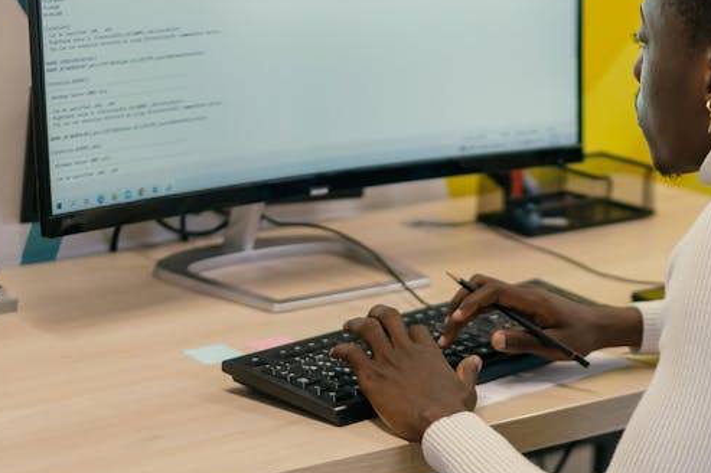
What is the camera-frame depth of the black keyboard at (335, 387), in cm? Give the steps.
Edge pixels: (245, 391), (510, 324)
True size across the view: about 25.1 cm
Size in the image = sqrt((510 - 245)^2 + (391 - 324)^2) = 273 px
Focal length: about 1960 px
Depth = focal length * true size / size in the image = 1960 * 25.1 / 273 = 180.2 cm
